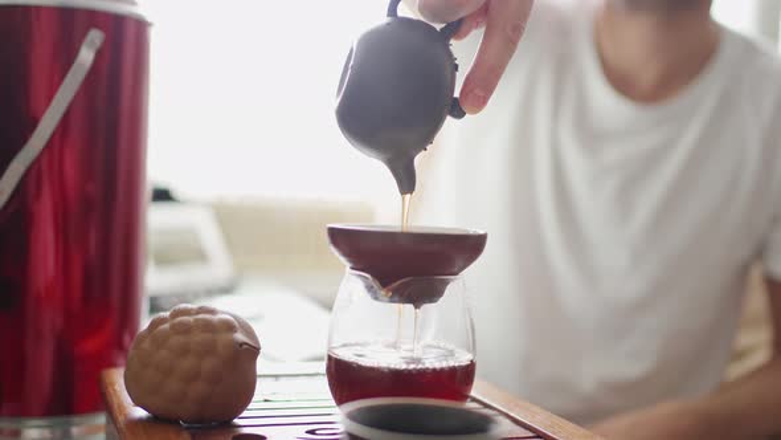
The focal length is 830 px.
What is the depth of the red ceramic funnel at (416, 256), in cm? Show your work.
Endpoints: (328, 238), (486, 242)
Real span ~ 11.8 cm
Apparent span = sqrt((486 - 328)**2 + (242 - 238)**2) = 158 px
Depth = focal length * real span / apparent span = 830 * 11.8 / 158 = 62.0 cm
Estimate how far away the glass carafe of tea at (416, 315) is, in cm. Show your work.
Endpoints: (408, 227), (408, 397)
Real span ~ 13.2 cm
Apparent span = 397 - 227 = 170 px
Depth = focal length * real span / apparent span = 830 * 13.2 / 170 = 64.4 cm
